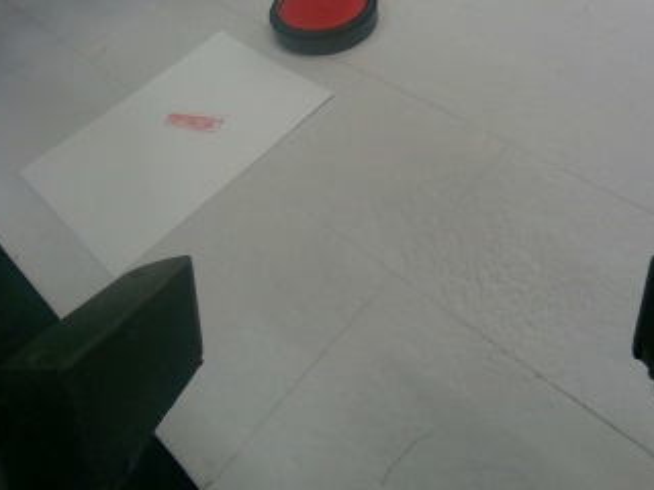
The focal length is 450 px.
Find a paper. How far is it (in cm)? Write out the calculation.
Pixel: (127, 178)
Edge pixels: (68, 225), (265, 59)
Size in the image = √((265 - 68)² + (225 - 59)²) = 258 px
Real size ≈ 14.6 cm
Depth = focal length · real size / size in the image = 450 · 14.6 / 258 = 25.5 cm
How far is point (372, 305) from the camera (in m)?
0.185
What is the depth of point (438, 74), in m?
0.252
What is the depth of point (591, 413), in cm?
15.5
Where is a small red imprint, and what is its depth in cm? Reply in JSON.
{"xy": [191, 121], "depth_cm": 25.3}
